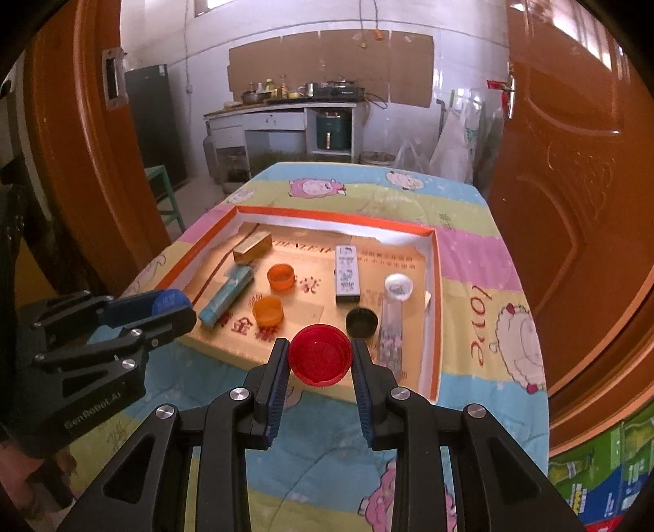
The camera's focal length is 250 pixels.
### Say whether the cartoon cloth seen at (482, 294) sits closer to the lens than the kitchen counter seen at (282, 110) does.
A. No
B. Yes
B. Yes

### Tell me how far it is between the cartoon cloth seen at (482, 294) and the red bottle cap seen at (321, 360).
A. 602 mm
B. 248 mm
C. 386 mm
B. 248 mm

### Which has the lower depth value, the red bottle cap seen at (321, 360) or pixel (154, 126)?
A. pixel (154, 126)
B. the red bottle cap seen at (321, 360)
B. the red bottle cap seen at (321, 360)

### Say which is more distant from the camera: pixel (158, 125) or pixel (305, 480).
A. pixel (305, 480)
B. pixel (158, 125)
B. pixel (158, 125)

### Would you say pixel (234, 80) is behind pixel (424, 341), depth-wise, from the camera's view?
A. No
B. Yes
B. Yes

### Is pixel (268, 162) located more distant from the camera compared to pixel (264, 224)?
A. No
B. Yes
B. Yes

